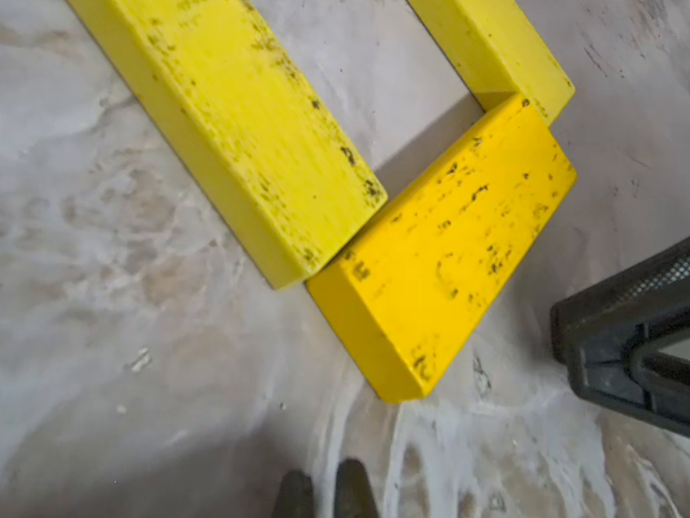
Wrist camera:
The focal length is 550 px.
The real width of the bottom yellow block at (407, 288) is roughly three centimetres.
